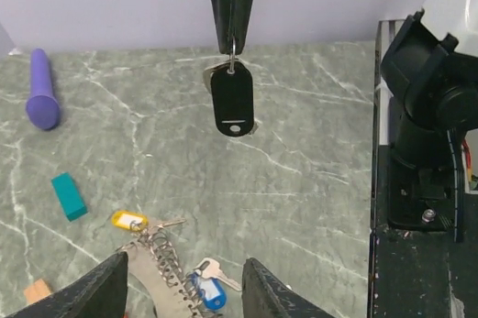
Sweeping the tiny dark key @ (229,84) away from the yellowish tag @ (127,220) means moving it which way in the image, right or left? right
Pulled directly away from the camera, would the yellowish tag @ (127,220) lead the way ahead of the tiny dark key @ (229,84)? yes
In a depth visualization where nearer surfaces are drawn brighter, which would appear darker, the teal block @ (65,188) or the tiny dark key @ (229,84)? the teal block
Turning the picture 90 degrees clockwise into portrait, which half would hold the teal block @ (65,188), the bottom or top? top
Suppose the tiny dark key @ (229,84) was accidentally set down in the teal block @ (65,188)'s spot. To return it, should it go left or right in this view? right
Nudging the yellowish tag @ (127,220) sideways with fingers on its right side in the camera's view: away from the gripper or toward the gripper? away from the gripper
